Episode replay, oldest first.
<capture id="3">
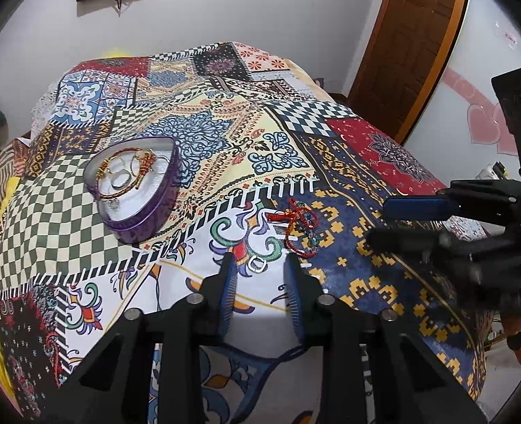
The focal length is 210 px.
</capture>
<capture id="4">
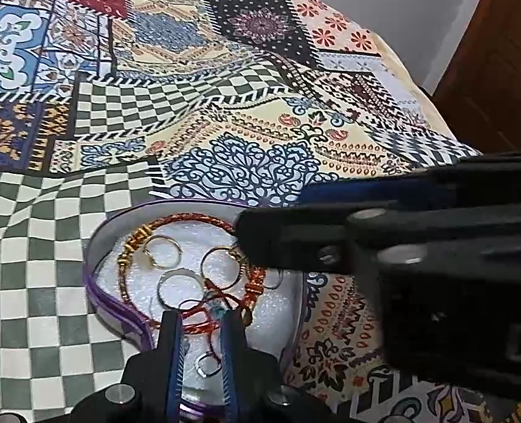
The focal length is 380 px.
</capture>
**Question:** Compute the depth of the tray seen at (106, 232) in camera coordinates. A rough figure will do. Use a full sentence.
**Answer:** Along the camera's viewing axis, the tray seen at (106, 232) is 153 mm out.

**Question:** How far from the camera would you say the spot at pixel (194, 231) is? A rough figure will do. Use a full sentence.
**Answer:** Judging by eye, the spot at pixel (194, 231) is 170 mm from the camera.

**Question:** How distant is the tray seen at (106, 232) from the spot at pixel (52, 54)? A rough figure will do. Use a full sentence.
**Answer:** The spot at pixel (52, 54) and the tray seen at (106, 232) sit about 280 mm from each other.

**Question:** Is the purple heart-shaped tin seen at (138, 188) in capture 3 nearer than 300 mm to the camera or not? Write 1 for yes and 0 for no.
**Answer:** 1

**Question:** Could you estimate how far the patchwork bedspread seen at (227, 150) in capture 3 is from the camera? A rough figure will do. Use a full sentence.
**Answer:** In camera coordinates, the patchwork bedspread seen at (227, 150) in capture 3 has a depth of 196 mm.

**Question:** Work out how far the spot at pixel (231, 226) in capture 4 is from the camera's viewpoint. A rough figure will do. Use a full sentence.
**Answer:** The z-distance from the camera to the spot at pixel (231, 226) in capture 4 is 174 mm.

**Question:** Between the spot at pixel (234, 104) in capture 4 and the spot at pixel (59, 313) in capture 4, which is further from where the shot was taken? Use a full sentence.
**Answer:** Seen from the camera, of the spot at pixel (59, 313) in capture 4 and the spot at pixel (234, 104) in capture 4 the further one is the spot at pixel (234, 104) in capture 4.

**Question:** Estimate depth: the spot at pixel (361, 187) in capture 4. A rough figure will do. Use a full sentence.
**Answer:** The spot at pixel (361, 187) in capture 4 sits 123 mm from the camera.

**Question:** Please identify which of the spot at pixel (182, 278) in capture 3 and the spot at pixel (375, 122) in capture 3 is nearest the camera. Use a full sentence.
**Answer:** Of the spot at pixel (182, 278) in capture 3 and the spot at pixel (375, 122) in capture 3, the lower depth value goes to the spot at pixel (182, 278) in capture 3.

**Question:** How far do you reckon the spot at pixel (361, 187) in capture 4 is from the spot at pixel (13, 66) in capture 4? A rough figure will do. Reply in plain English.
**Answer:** Straight-line distance, the spot at pixel (361, 187) in capture 4 to the spot at pixel (13, 66) in capture 4: 351 mm.

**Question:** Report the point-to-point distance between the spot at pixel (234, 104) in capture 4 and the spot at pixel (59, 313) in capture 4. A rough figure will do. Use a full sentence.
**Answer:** Going straight from the spot at pixel (234, 104) in capture 4 to the spot at pixel (59, 313) in capture 4 covers 219 mm.

